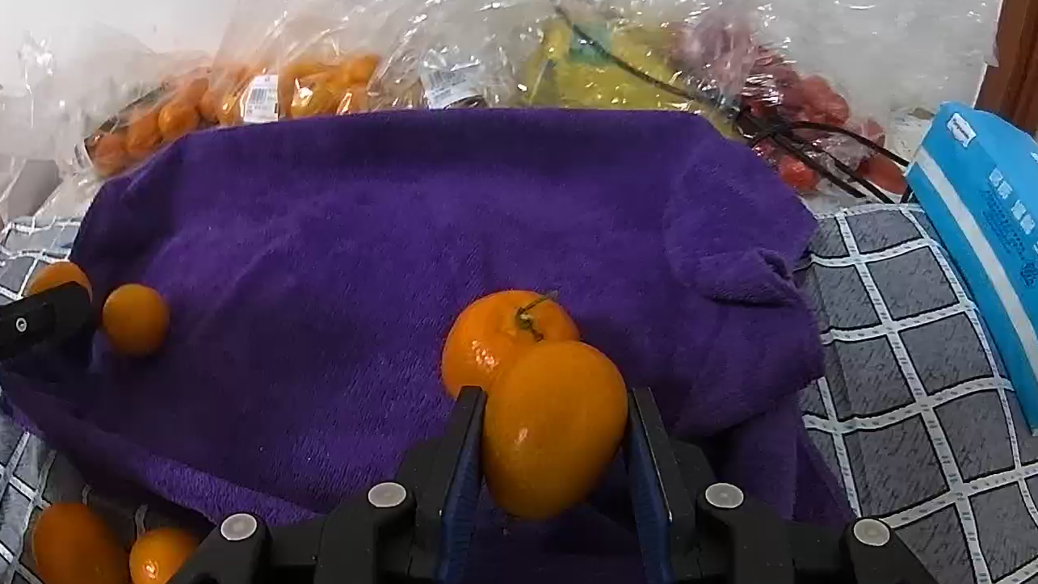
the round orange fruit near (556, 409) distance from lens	4.0 inches
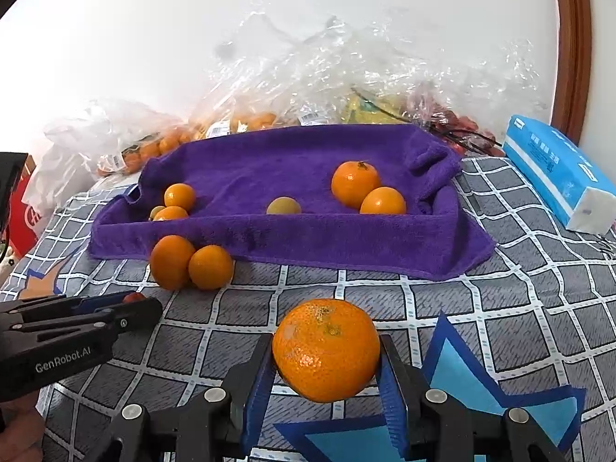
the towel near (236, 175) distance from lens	12.6 inches
